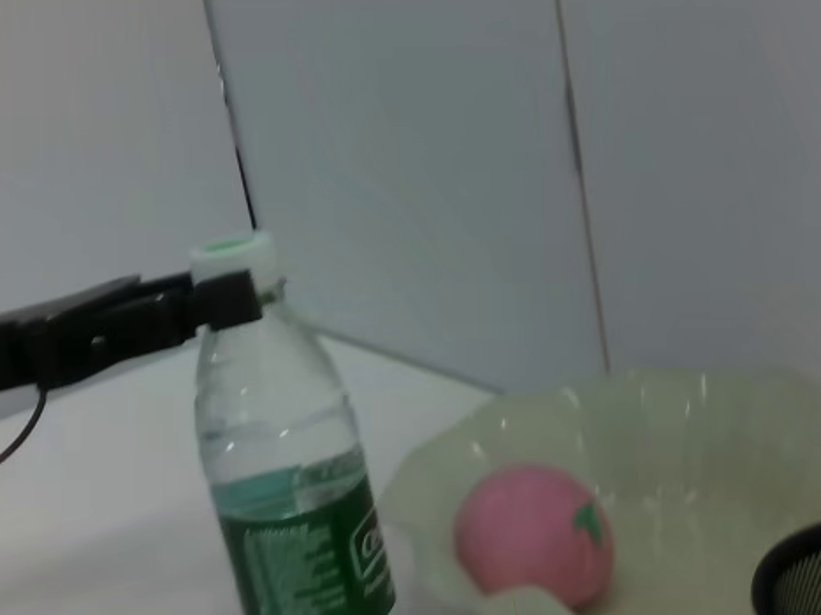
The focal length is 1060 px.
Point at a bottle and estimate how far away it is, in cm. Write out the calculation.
Position in the image: (276, 422)
Edge pixels: (208, 480), (359, 446)
Size in the image = √((359 - 208)² + (480 - 446)²) = 155 px
Physical size ≈ 5.7 cm
Depth = focal length × physical size / size in the image = 1060 × 5.7 / 155 = 39.0 cm
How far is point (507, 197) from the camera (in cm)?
63.5
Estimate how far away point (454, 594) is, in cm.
43.2
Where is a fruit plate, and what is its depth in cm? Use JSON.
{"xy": [705, 466], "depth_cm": 50.6}
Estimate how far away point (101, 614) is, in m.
0.50
